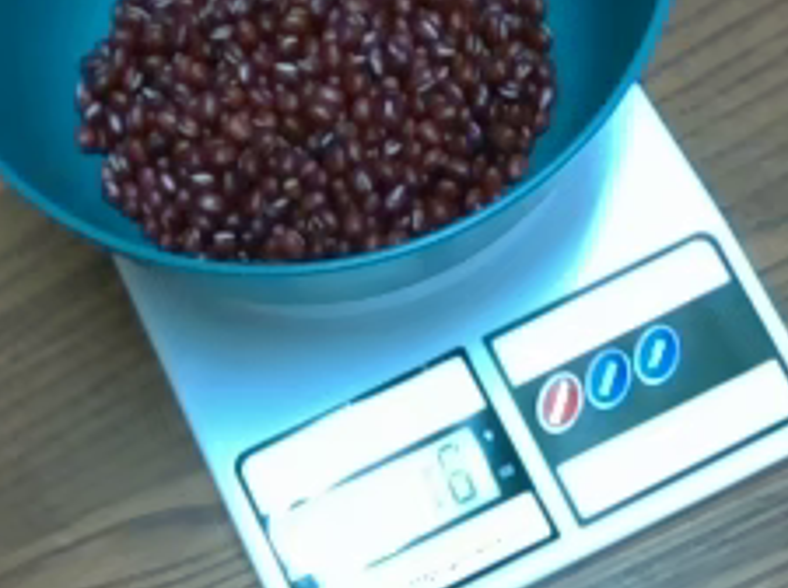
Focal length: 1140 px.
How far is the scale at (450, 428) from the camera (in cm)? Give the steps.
Real size ≈ 15.1 cm
Edge pixels: (216, 476), (734, 238)
Size in pixels = √((734 − 216)² + (476 − 238)²) = 570 px
Depth = focal length × real size / size in pixels = 1140 × 15.1 / 570 = 30.2 cm
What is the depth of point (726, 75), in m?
0.340
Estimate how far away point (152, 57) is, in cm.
29.7
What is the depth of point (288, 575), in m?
0.292
